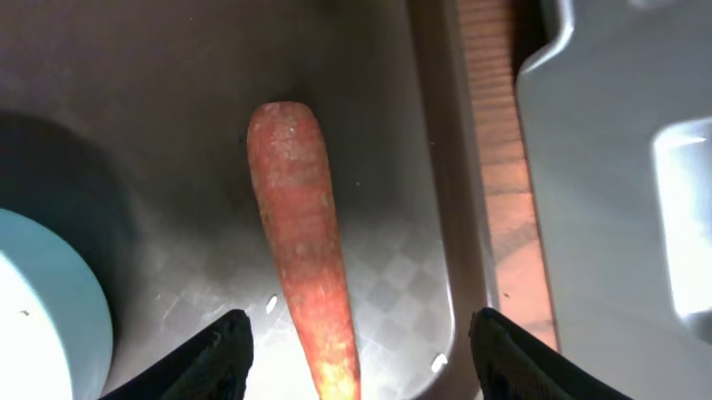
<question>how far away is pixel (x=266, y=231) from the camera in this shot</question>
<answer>12.8 cm.</answer>
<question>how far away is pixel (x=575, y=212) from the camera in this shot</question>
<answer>14.1 cm.</answer>
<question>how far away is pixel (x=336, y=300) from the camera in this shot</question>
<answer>13.0 cm.</answer>
